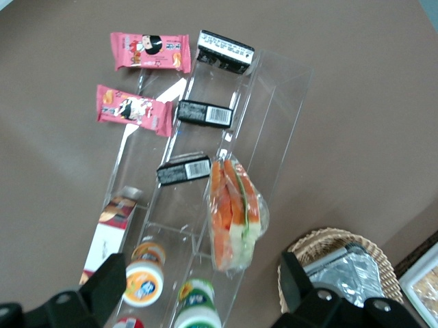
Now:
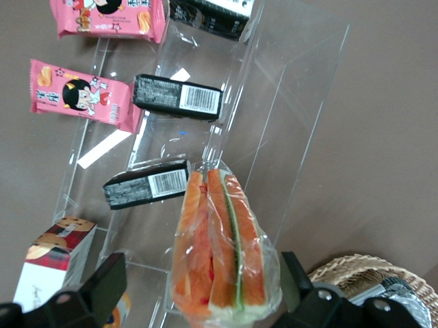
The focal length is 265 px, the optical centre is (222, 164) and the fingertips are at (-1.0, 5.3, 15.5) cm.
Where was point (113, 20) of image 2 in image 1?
[155, 58]
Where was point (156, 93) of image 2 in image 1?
[191, 112]
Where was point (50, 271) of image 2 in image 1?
[114, 230]
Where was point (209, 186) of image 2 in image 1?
[225, 170]
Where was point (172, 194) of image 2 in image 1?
[200, 176]
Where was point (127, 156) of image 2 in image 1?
[162, 152]
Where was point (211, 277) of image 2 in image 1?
[232, 213]
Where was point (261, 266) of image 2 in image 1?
[257, 207]
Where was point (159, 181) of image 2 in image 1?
[192, 167]
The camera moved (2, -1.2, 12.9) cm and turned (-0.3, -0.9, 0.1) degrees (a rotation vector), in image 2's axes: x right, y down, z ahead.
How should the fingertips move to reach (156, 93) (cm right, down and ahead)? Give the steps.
Same point in image 1: (191, 112)
Lens distortion: small
Corrected for the turn = (191, 112) rotated by (0.3, 0.9, -0.1) degrees = (195, 111)
Parallax in x = 195 − 156 = 39 px
Pixels from centre = 195 − 222 = -27 px
Depth = (focal length × move right − pixels from centre × move ahead) / parallax = (265 × 2 − (-27) × 12.9) / 39 = (530 − (-348.3)) / 39 = 878.3 / 39 = 22.5 cm
Right of the camera = (x − centre x) × depth / focal length = (156 − 222) × 22.5 / 265 = -5.6 cm
Down from the camera = (y − centre y) × depth / focal length = (93 − 164) × 22.5 / 265 = -6.0 cm
From the fingertips = (right, down, depth) − fingertips = (-5.6, -6.0, 22.5) − (-1.0, 5.3, 15.5) = (-4.6, -11.3, 7.0) cm
Between the fingers? no
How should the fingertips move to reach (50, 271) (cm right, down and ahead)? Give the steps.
Same point in image 1: (114, 230)
Lens distortion: small
Corrected for the turn = (114, 230) rotated by (0.3, 0.9, -0.1) degrees = (119, 228)
Parallax in x = 119 − 50 = 69 px
Pixels from centre = 119 − 222 = -103 px
Depth = (focal length × move right − pixels from centre × move ahead) / parallax = (265 × 2 − (-103) × 12.9) / 69 = (530 − (-1328.7)) / 69 = 1858.7 / 69 = 26.9 cm
Right of the camera ≈ -17.6 cm
Down from the camera ≈ 11.1 cm
From the fingertips = (right, down, depth) − fingertips = (-17.6, 11.1, 26.9) − (-1.0, 5.3, 15.5) = (-16.6, 5.8, 11.4) cm
Between the fingers? no
